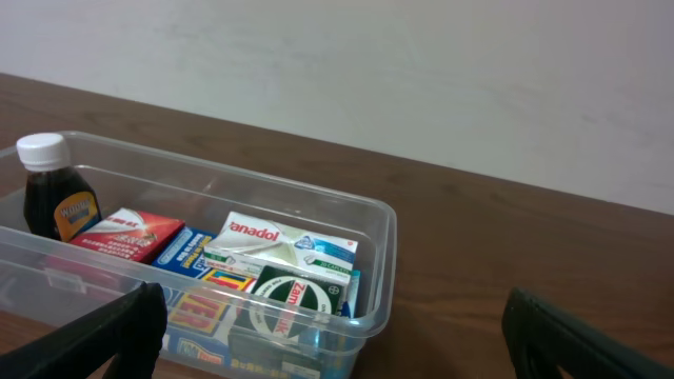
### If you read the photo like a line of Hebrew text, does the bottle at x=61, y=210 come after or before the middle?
after

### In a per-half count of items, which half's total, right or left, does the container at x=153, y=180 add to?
left

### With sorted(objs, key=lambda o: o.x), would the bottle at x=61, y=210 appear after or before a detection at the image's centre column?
before

